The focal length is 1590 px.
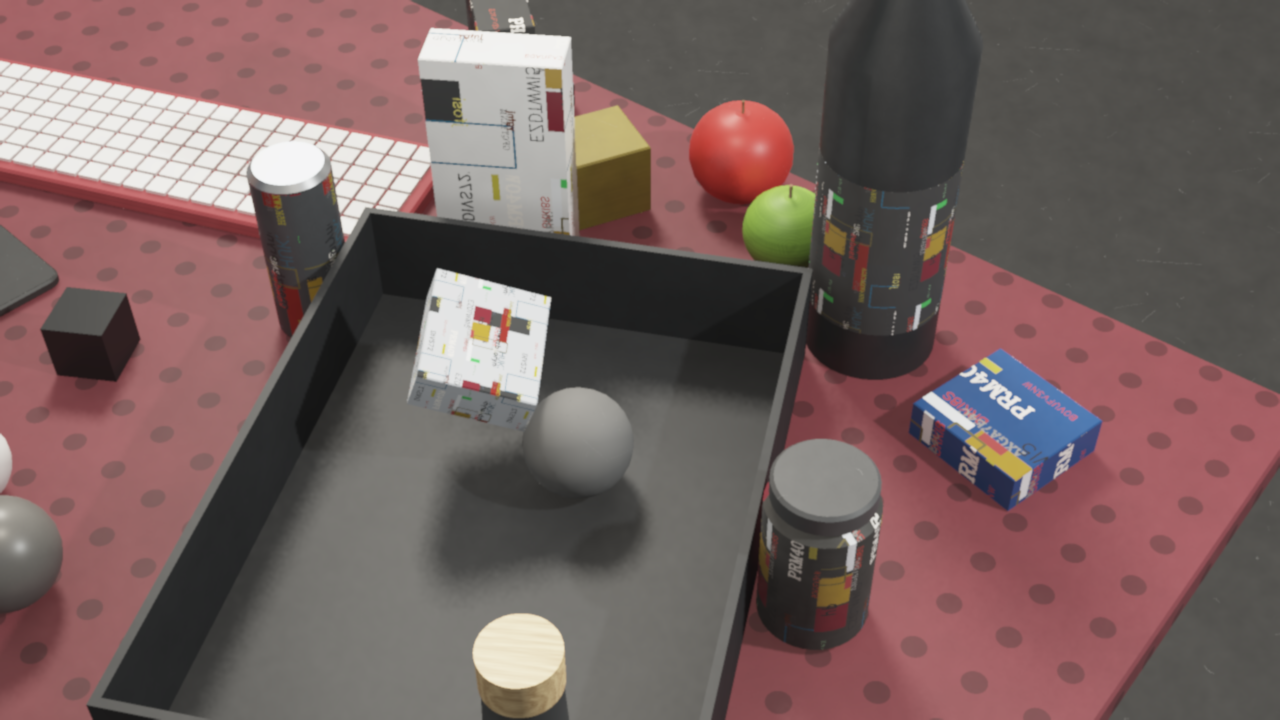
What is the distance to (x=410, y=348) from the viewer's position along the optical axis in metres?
1.065

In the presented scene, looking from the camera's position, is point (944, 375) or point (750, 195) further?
point (750, 195)

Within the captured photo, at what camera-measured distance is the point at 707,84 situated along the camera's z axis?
7.766 ft

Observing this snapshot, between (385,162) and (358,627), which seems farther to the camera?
(385,162)

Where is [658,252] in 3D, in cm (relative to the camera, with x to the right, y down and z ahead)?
(1.2, -6.9, 102.3)

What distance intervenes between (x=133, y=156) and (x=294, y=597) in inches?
17.50

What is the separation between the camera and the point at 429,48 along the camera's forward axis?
1012 millimetres

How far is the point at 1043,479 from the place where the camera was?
3.180 ft

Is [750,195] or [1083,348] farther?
[750,195]

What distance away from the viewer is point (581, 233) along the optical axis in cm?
115.6

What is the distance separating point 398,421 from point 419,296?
11.7cm

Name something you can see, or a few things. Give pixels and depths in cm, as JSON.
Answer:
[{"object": "keyboard", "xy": [182, 150], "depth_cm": 120.4}]

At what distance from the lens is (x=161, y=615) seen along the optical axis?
2.739 feet

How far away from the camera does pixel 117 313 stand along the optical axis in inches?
40.91

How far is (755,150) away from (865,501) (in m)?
0.383

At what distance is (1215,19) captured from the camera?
248.5 centimetres

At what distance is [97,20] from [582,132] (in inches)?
19.52

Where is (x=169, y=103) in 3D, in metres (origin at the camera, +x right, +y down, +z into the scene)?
(-0.370, -0.201, 1.251)
